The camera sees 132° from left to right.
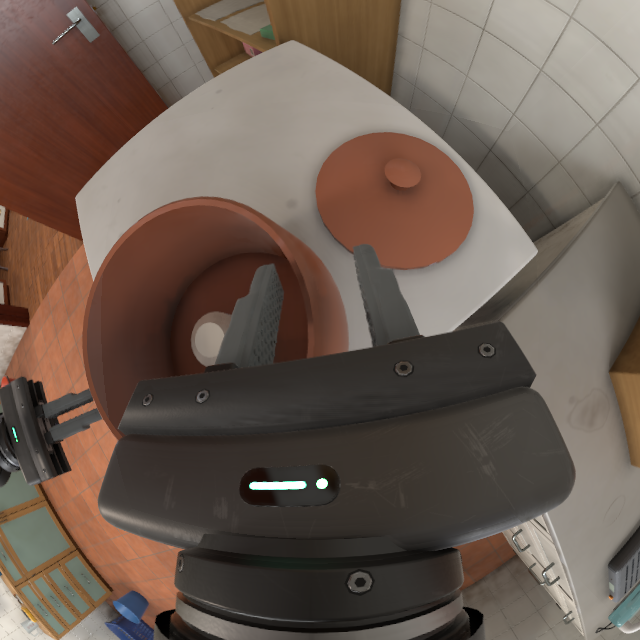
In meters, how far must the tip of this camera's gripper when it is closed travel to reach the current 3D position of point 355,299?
0.152

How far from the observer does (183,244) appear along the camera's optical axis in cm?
24.2

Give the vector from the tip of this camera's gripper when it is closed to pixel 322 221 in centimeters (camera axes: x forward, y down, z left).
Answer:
(15.9, -8.7, -0.5)

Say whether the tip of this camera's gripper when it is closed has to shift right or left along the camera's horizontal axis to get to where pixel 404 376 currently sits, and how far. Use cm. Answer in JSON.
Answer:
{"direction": "right", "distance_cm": 2.0}

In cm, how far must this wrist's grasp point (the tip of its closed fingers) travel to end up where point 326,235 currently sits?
17.2

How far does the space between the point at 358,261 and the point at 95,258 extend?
0.447 meters

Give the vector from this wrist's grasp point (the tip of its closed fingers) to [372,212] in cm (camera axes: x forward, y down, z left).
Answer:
(13.2, -8.9, -5.9)

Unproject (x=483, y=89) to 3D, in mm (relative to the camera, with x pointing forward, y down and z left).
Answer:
(416, -545, -387)

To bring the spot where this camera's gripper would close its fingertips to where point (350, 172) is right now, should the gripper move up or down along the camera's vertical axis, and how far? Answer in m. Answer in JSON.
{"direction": "up", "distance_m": 0.144}

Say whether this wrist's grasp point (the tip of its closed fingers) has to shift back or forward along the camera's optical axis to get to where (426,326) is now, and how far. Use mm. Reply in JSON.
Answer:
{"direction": "forward", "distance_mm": 137}

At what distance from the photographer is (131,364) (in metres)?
0.229

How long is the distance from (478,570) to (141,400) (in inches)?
74.52

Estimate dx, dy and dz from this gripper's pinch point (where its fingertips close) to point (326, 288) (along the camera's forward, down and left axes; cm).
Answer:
(2.8, 0.7, -0.6)

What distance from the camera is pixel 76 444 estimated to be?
1234 millimetres

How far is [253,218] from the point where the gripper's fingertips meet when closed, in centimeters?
5.1

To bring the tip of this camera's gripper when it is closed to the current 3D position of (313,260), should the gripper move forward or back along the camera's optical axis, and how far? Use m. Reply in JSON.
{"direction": "forward", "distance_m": 0.034}

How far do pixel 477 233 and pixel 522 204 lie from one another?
509mm

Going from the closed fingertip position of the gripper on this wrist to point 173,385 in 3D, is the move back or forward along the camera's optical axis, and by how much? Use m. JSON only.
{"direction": "back", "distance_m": 0.079}

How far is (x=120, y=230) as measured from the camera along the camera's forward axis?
13.49 inches

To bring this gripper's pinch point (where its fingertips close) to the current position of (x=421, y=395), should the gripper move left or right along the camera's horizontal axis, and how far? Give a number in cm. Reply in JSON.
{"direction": "right", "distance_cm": 2.3}
